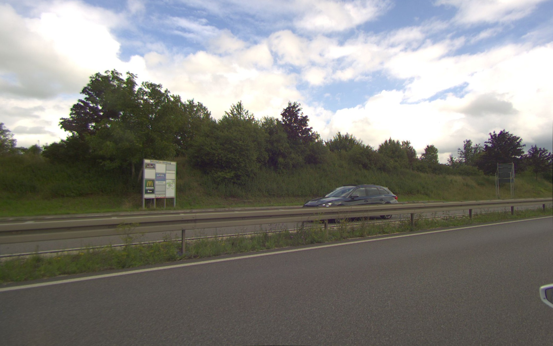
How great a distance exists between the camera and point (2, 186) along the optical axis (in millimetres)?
18268

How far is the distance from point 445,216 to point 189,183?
1950 centimetres

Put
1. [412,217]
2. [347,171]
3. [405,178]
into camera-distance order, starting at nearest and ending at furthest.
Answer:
[412,217] < [347,171] < [405,178]

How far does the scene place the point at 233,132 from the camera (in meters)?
25.9

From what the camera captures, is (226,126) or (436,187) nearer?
(226,126)

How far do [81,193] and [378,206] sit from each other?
20337 mm

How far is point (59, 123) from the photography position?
2057cm

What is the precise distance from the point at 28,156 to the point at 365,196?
2443 cm

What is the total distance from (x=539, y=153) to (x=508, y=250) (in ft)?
245

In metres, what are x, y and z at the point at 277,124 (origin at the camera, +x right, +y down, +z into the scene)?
(-0.16, -5.60, 32.67)

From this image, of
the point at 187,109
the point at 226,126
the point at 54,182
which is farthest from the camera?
the point at 187,109

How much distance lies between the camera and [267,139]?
106 feet

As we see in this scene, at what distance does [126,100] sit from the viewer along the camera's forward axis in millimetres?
19468

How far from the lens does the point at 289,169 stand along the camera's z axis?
33.2m

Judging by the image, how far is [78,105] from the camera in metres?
22.4

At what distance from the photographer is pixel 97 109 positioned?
21672 millimetres

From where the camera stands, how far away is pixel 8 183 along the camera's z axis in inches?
722

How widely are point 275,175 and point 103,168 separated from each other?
15493 millimetres

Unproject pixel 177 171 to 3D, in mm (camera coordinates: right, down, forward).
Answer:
(-9300, -268, 26018)

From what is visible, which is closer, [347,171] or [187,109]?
[187,109]

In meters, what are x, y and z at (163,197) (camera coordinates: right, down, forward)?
(-8.44, 1.58, 20.73)

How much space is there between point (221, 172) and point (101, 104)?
1112 centimetres
